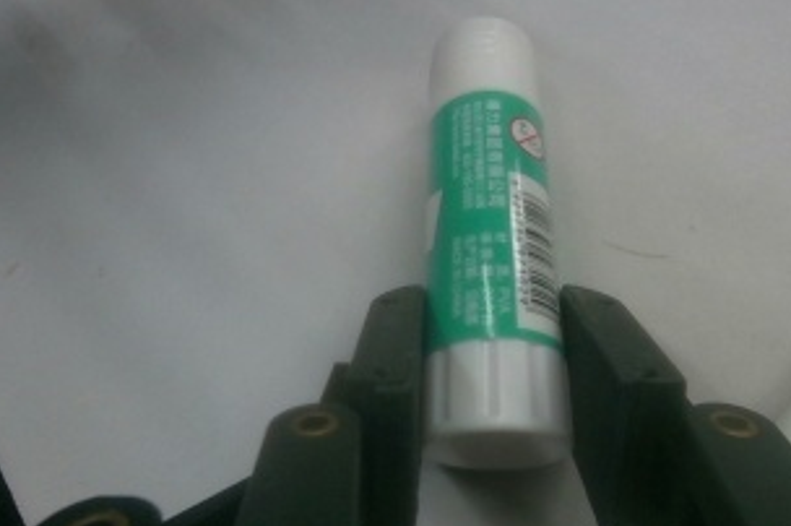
The glue stick at 498,402 has a width of 1.9 cm.
In this image, the depth of the glue stick at 498,402 is roughly 7.1 cm.
